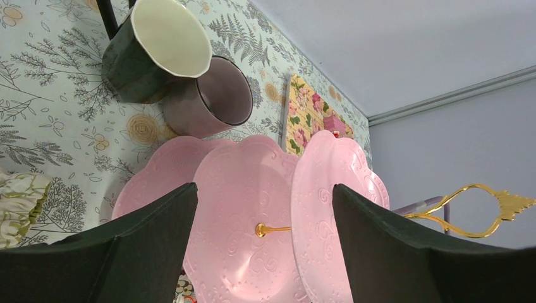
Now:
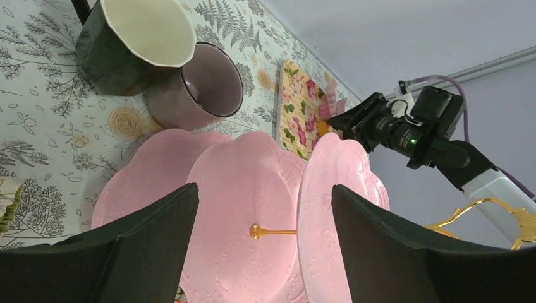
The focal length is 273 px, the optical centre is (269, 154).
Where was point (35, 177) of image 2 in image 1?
[61, 176]
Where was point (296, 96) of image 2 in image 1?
[302, 109]
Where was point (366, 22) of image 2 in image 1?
[370, 40]
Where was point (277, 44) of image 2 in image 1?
[284, 59]
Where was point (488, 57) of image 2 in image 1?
[489, 75]
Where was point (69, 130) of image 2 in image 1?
[92, 134]
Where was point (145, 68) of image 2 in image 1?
[164, 78]
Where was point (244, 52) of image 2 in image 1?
[254, 66]
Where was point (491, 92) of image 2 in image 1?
[493, 109]
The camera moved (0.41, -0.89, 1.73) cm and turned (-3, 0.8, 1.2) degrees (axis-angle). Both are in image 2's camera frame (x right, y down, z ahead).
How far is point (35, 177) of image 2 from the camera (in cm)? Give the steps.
Match in image 1: (61, 176)
Lens distortion: small
Without the rotation = (61, 176) rotated by (3, -0.8, -1.2) degrees = (56, 166)
Disparity in x = 56 - 35 = 21 px
Pixels from centre = 56 - 269 = -213 px
Depth = (focal length · move right - pixels from centre · move ahead) / disparity = (273 · 0.41 - (-213) · 1.73) / 21 = (111.93 - (-368.49)) / 21 = 480.42 / 21 = 22.9 cm
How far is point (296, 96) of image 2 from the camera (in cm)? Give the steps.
Match in image 1: (302, 109)
Lens distortion: small
Without the rotation = (302, 109) rotated by (3, -0.8, -1.2) degrees = (297, 94)
Disparity in y = 94 - 96 = -2 px, too small to triangulate
Depth by eye ≈ 59.6 cm
